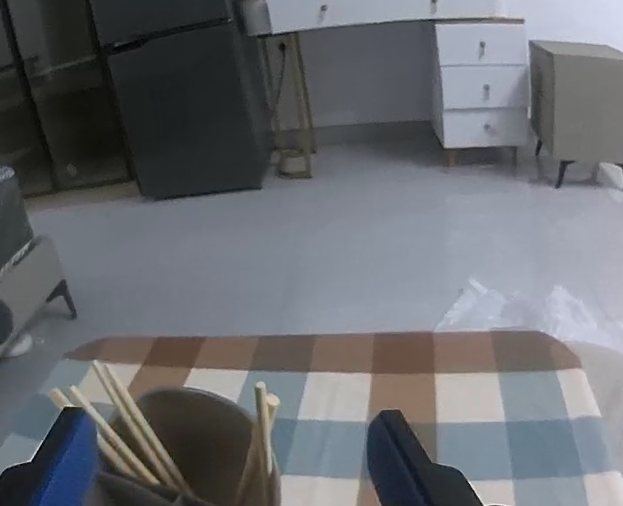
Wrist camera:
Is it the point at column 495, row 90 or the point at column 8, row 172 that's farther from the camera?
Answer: The point at column 495, row 90
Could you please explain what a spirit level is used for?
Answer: A spirit level is used to check whether a surface is perfectly horizontal or vertical.
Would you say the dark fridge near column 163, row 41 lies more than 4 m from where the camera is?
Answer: No
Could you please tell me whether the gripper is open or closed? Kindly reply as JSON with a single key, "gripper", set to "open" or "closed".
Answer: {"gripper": "open"}
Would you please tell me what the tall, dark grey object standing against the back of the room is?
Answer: It is a refrigerator.
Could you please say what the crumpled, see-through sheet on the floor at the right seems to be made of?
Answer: Clear plastic
